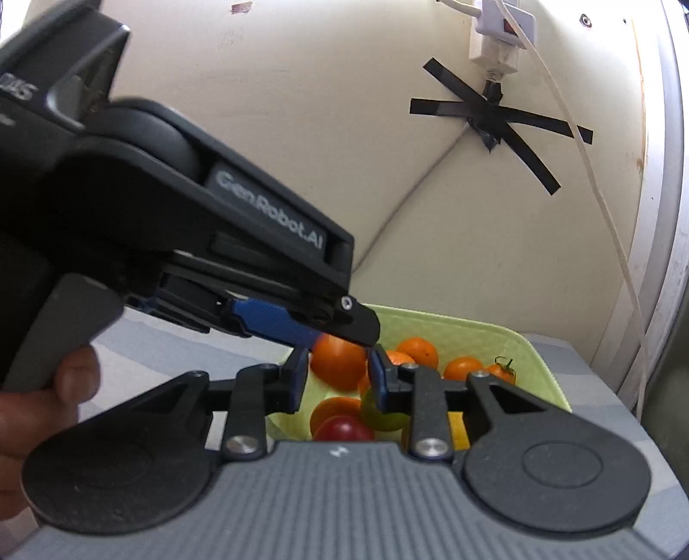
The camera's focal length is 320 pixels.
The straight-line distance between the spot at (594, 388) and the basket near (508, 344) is 0.140 meters.
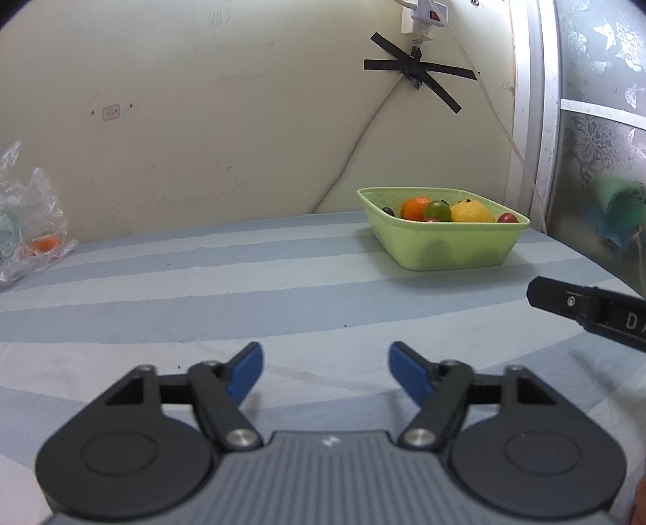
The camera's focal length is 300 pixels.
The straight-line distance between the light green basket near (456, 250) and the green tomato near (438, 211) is 0.046 meters.
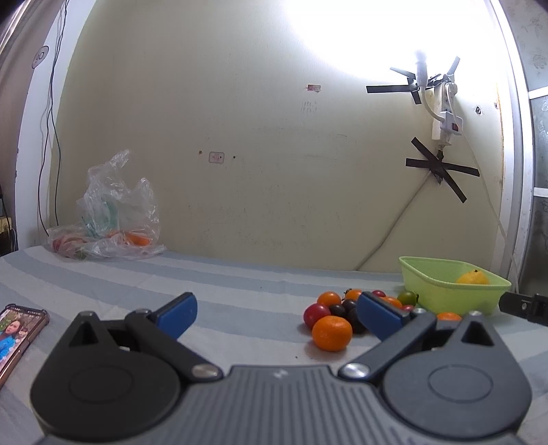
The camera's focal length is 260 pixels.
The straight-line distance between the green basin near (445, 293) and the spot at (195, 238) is 0.506 meters.
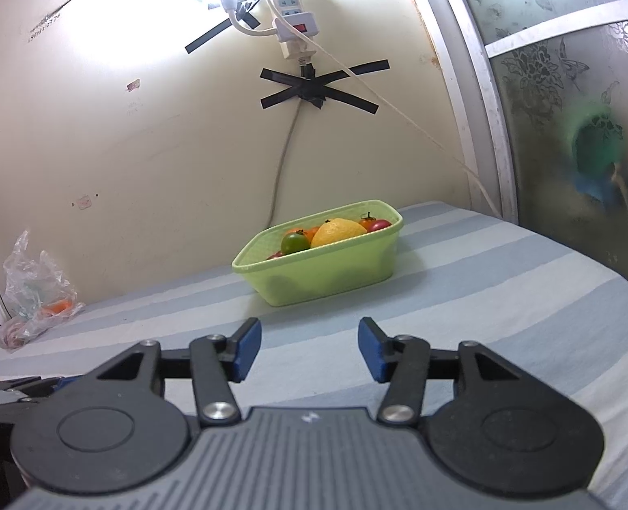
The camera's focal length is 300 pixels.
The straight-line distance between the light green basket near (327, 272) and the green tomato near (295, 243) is 0.052 meters.
